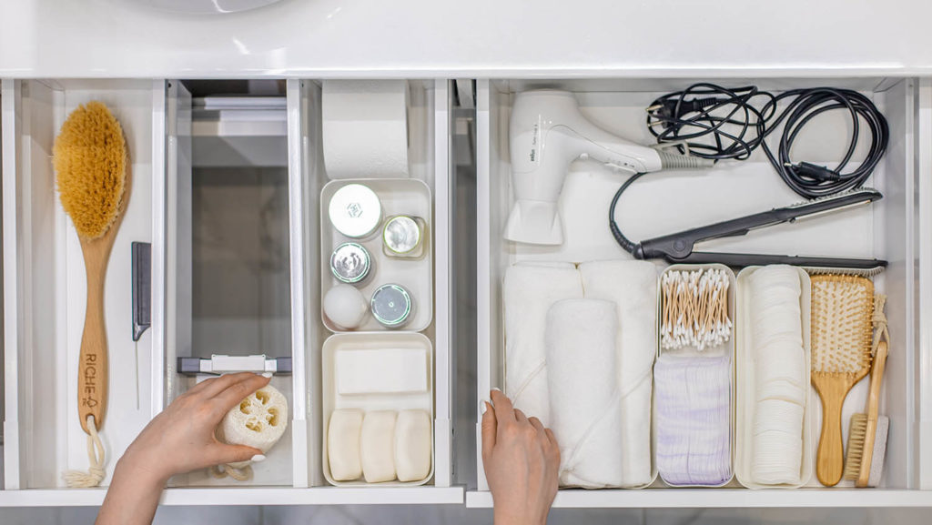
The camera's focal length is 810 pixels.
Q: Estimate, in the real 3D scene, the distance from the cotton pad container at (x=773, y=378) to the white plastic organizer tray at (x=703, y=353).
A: Approx. 73 mm
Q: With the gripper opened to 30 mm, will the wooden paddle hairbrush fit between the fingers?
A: No
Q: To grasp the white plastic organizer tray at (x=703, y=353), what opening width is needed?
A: Approx. 78 mm
